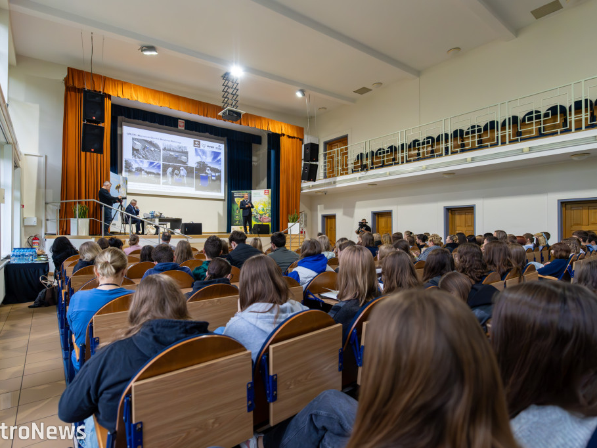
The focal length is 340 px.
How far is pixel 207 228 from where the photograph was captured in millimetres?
12083

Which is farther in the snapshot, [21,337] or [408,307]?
[21,337]

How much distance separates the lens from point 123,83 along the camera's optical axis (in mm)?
8954

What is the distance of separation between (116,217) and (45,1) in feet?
15.8

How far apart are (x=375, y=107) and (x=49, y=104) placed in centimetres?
961

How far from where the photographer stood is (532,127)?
24.2 feet

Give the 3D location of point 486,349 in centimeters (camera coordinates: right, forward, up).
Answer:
(32, 59, -21)

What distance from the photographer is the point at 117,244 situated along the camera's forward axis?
4.52 m

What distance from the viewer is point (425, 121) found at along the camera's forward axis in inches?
405

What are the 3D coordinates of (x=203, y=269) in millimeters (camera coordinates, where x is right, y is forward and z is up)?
(-863, 3035, -416)

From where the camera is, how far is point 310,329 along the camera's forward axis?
5.24 ft

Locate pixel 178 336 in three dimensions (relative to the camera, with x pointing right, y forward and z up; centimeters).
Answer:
(-44, 121, -41)

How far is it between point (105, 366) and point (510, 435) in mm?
1166

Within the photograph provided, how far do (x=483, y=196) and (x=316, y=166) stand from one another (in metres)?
5.36

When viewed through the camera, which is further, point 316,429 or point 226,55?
point 226,55

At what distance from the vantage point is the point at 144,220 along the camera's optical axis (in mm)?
7786

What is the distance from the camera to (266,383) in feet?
4.62

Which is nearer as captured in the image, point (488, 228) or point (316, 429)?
point (316, 429)

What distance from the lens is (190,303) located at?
219 cm

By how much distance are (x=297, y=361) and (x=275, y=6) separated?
7.36 metres

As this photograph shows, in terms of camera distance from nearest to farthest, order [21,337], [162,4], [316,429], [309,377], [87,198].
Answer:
[316,429]
[309,377]
[21,337]
[162,4]
[87,198]

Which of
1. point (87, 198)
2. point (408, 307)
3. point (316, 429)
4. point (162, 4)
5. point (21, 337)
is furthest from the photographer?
point (87, 198)

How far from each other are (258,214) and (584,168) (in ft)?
28.8
